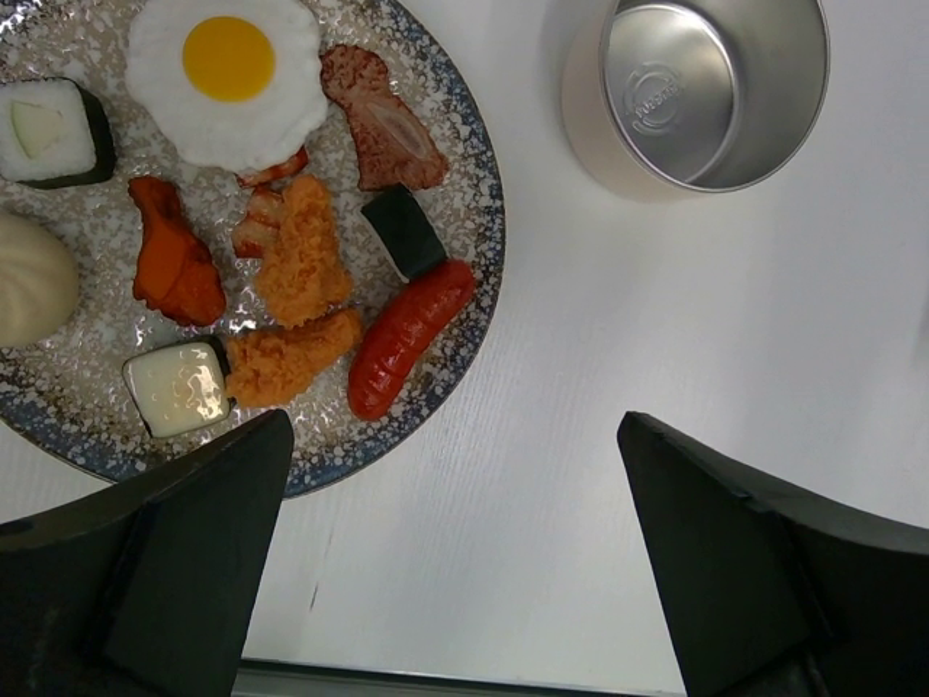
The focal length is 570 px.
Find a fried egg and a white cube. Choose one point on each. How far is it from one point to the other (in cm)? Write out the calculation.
Fried egg: at (225, 66), depth ≈ 25.1 cm
White cube: at (176, 386), depth ≈ 26.5 cm
Difference in the image plane ≈ 14.7 cm
Depth difference = 26.5 - 25.1 = 1.4 cm
Total distance = √(difference in the image plane² + depth difference²) = √(14.7² + 1.4²) = 14.8 cm
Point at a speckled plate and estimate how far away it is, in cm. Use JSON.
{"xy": [479, 218], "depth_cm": 29.5}
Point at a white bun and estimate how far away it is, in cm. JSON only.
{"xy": [29, 278], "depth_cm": 24.1}
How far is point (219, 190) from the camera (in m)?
0.28
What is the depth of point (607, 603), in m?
0.36
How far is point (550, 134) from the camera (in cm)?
31.1
